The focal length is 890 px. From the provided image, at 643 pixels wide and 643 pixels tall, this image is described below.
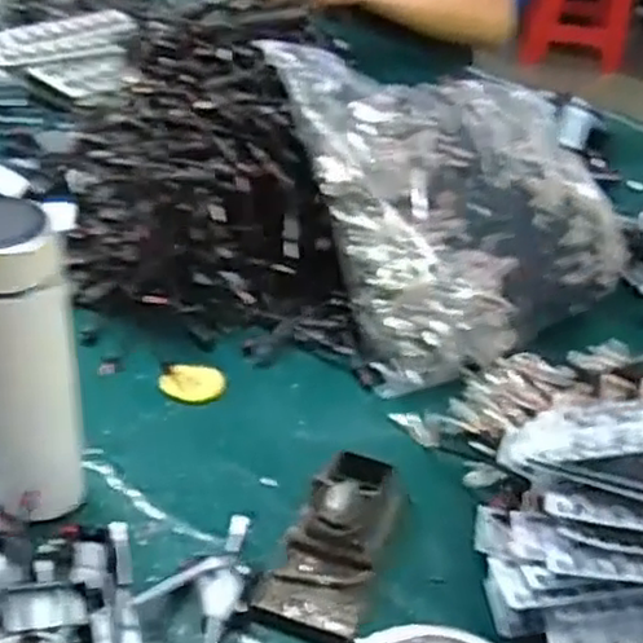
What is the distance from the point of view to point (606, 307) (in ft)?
2.98

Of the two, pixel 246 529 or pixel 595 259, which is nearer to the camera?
pixel 246 529

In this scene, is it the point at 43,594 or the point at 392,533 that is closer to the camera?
the point at 43,594

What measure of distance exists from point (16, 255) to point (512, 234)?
1.470 feet

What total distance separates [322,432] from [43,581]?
265 millimetres

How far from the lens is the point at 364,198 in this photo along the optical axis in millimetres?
769

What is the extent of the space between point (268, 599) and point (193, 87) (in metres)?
0.45

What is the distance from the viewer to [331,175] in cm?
75.7

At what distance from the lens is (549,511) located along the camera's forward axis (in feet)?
1.80

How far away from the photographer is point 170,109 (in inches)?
30.81

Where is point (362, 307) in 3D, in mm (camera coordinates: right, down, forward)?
(35, -12, 760)

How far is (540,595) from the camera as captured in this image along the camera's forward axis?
21.16 inches

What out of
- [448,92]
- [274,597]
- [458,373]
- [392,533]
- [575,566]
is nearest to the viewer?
[575,566]

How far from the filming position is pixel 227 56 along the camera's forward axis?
80.7cm

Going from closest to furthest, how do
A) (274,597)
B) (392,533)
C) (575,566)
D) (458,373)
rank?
(575,566) → (274,597) → (392,533) → (458,373)

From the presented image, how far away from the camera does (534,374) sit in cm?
72.5

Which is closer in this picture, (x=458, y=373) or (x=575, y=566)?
(x=575, y=566)

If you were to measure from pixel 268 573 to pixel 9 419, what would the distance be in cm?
20.0

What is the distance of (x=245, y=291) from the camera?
82.5cm

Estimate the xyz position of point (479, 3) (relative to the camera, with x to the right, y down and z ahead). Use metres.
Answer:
(0.223, -0.448, 1.291)

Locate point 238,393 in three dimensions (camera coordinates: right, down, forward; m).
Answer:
(-0.072, 0.063, 0.766)

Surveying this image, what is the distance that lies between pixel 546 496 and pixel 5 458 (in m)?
0.35

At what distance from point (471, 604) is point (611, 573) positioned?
11.3 centimetres
